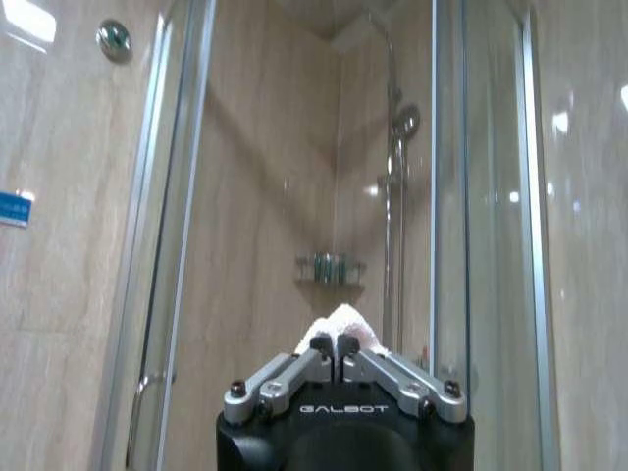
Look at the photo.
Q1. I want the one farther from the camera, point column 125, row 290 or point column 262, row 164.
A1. point column 262, row 164

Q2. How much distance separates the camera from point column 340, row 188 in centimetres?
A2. 160.4 cm

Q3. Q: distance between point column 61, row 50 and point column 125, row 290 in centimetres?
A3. 58.0 cm

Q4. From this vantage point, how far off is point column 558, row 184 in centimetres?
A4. 83.8 cm

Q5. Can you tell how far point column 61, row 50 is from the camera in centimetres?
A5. 95.2 cm

